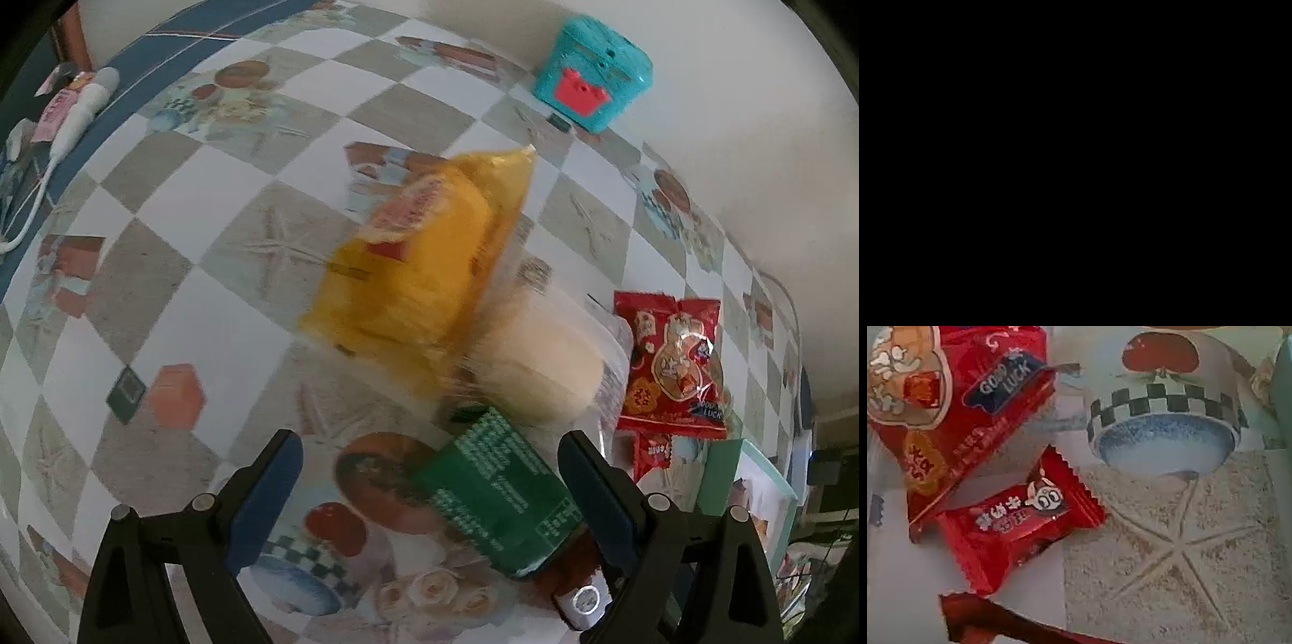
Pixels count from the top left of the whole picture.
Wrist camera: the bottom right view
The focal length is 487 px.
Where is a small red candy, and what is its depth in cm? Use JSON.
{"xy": [1020, 530], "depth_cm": 13.2}
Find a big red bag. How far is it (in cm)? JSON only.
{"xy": [953, 384], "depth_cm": 12.0}
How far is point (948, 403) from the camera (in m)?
0.122
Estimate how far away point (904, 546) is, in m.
0.148
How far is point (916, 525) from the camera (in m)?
0.146
